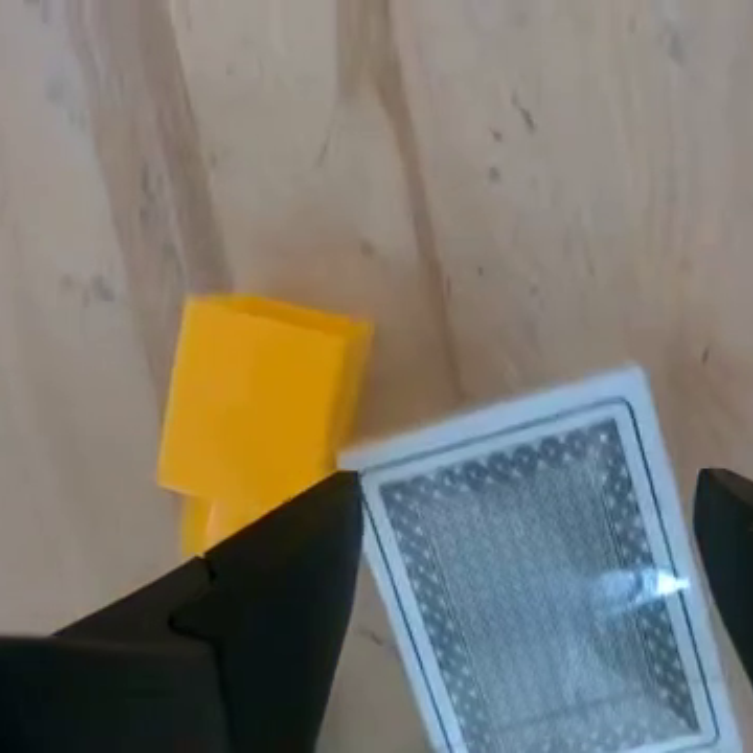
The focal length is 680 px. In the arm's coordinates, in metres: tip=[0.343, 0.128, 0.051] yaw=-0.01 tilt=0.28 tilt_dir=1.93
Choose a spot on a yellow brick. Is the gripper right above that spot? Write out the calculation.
Yellow brick: pixel (260, 408)
Going straight down, the gripper lands at: (528, 457)
Gap right in the picture ~ -0.050 m
Gap up in the picture ~ 0.011 m
Picture right, in the arm's axes = (cos(yaw), sin(yaw)) = (cos(-0.01), sin(-0.01)) = (1.000, -0.010)
Picture up, in the arm's axes = (-sin(yaw), cos(yaw)) = (0.010, 1.000)
Move = gap right * picture right + gap up * picture up = -0.050 * (1.000, -0.010) + 0.011 * (0.010, 1.000) = (-0.050, 0.011) m
New position = tip + move = (0.343, 0.128) + (-0.050, 0.011) = (0.293, 0.139) m
Length of the move = sqrt((-0.050)**2 + 0.011**2) = 0.051 m
Lined up (within 0.02 m)? 0.051 >= 0.02, so no
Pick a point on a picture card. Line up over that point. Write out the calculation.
Picture card: pixel (544, 565)
Going straight down, the gripper lands at: (528, 457)
Gap right in the picture ~ 0.003 m
Gap up in the picture ~ -0.024 m
Picture right, in the arm's axes = (cos(yaw), sin(yaw)) = (cos(-0.01), sin(-0.01)) = (1.000, -0.010)
Picture up, in the arm's axes = (-sin(yaw), cos(yaw)) = (0.010, 1.000)
Move = gap right * picture right + gap up * picture up = 0.003 * (1.000, -0.010) + (-0.024) * (0.010, 1.000) = (0.003, -0.024) m
New position = tip + move = (0.343, 0.128) + (0.003, -0.024) = (0.346, 0.104) m
Length of the move = sqrt(0.003**2 + (-0.024)**2) = 0.024 m
Lined up to begin with (within 0.02 m)? 0.024 >= 0.02, so no
